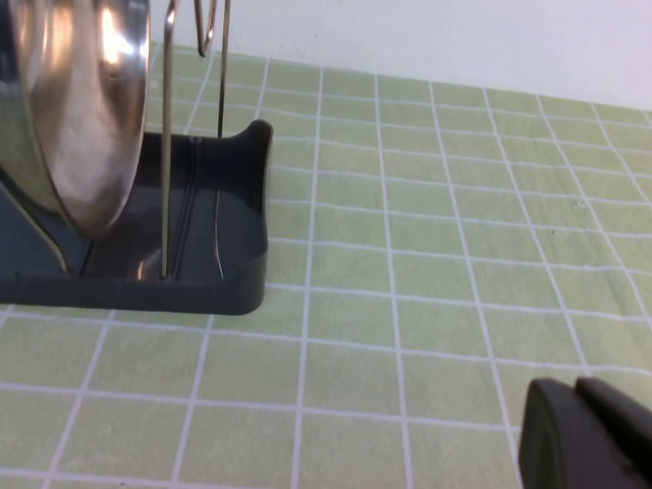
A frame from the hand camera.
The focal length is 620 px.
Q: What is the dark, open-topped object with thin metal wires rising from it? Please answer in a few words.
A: A dish rack
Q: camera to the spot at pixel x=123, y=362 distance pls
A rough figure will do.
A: I'd say 30 cm.
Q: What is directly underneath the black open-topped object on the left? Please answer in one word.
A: Tiles
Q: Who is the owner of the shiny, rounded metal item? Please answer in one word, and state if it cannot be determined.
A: Indeterminable
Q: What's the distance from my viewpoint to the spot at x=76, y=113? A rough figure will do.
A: 33 cm or so.
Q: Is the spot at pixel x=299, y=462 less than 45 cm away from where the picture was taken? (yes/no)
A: Yes
